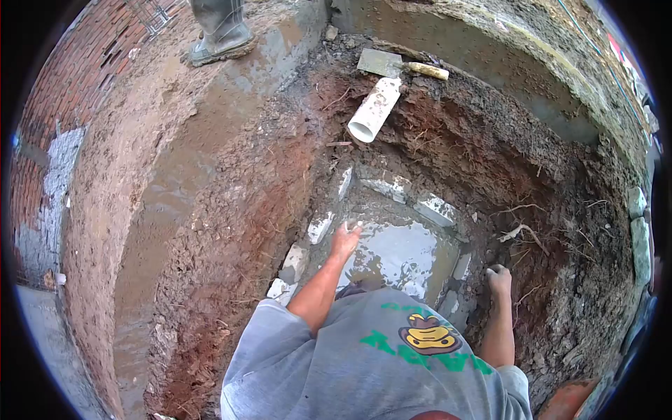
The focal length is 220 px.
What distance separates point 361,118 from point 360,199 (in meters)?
0.67

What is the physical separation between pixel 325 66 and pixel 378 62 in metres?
0.18

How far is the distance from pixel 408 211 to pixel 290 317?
94.9 cm

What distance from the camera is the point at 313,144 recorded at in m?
0.79

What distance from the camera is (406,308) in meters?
0.39

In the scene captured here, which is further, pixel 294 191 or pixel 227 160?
pixel 294 191

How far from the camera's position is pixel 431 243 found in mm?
1128

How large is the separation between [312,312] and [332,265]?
0.398ft

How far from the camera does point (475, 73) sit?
46.2 centimetres

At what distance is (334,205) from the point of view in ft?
3.60

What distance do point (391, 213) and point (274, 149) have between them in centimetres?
77.1

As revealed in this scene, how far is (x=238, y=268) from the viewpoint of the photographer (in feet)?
2.10

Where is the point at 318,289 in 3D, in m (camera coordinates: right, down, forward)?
(-0.043, 0.166, 0.429)

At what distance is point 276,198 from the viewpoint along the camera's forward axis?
70.4 cm

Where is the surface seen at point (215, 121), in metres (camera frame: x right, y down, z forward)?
(-0.299, -0.213, 0.430)

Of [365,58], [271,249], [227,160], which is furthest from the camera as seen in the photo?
[271,249]

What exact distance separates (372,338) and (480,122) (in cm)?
66.7

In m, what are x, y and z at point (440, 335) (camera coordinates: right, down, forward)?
(0.160, 0.199, 0.271)

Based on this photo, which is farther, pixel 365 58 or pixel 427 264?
pixel 427 264

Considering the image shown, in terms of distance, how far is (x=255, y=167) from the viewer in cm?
57.6

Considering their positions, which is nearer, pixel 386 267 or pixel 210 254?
pixel 210 254

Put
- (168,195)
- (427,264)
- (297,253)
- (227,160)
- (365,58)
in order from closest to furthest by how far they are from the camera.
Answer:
(168,195), (227,160), (365,58), (297,253), (427,264)

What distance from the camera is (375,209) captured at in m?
1.19
